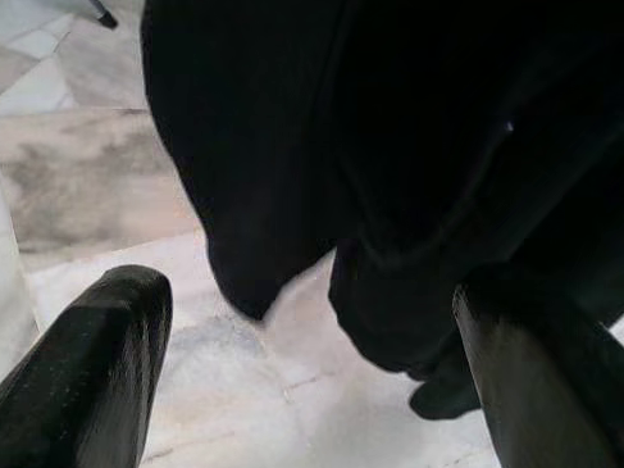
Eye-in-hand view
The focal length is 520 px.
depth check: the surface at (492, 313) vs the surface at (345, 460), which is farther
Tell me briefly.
The surface at (345, 460) is deeper.
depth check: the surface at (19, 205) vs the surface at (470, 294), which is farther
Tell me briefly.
The surface at (19, 205) is deeper.
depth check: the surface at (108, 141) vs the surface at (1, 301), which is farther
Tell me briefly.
The surface at (108, 141) is deeper.
